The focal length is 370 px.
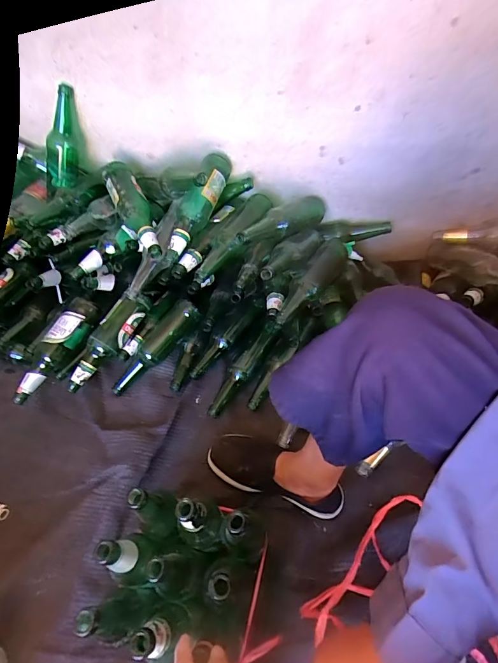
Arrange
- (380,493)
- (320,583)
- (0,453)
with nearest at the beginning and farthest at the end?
(320,583), (380,493), (0,453)

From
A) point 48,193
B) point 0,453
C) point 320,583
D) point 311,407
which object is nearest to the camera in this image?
point 311,407

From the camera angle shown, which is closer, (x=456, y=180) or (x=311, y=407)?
(x=311, y=407)

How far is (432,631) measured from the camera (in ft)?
1.011

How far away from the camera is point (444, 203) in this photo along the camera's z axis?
81.4 cm

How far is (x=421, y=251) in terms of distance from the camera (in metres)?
0.917

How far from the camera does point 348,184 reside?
0.821 metres

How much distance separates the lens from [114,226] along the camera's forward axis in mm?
861

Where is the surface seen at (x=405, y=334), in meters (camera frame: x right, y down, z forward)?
(0.143, 0.003, 0.343)

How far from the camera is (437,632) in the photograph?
1.007 feet

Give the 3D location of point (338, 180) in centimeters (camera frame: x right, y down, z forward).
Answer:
(19.6, -33.1, 81.9)

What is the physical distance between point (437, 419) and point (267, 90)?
0.669 metres

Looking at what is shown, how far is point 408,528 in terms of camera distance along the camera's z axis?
66.0 centimetres

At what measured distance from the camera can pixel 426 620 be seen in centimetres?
31.2

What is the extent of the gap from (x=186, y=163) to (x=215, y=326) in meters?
0.392

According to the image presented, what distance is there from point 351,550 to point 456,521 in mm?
412

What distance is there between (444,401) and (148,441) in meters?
0.577

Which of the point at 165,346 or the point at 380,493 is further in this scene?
the point at 165,346

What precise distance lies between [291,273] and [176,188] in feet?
0.982

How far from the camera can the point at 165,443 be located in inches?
30.79

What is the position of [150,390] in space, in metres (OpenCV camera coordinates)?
(-0.221, 0.132, 0.840)

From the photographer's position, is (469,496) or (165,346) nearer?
(469,496)

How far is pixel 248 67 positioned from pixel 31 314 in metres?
0.712
